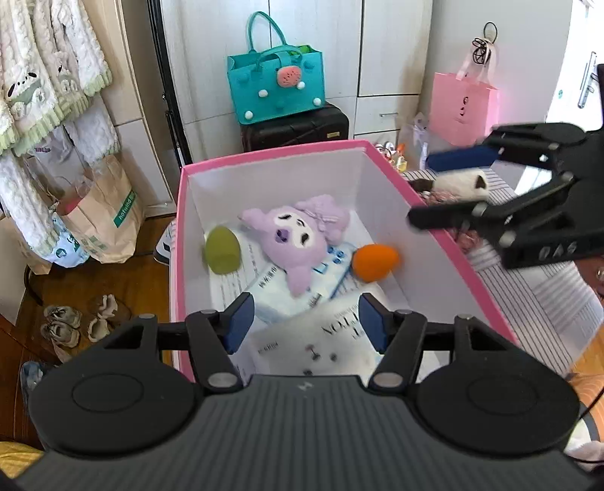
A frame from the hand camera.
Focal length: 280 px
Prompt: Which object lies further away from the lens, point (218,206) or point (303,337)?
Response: Point (218,206)

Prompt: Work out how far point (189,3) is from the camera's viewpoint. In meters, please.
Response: 0.613 metres

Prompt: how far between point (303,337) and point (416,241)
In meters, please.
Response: 0.134 metres

